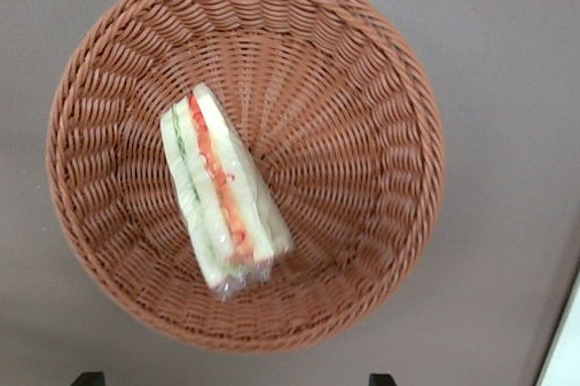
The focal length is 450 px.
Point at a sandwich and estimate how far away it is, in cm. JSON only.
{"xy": [222, 203], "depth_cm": 28.6}
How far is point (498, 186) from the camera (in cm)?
38.3
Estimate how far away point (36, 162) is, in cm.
37.9
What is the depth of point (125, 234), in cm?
38.1
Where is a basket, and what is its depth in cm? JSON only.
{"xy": [362, 94], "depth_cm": 34.7}
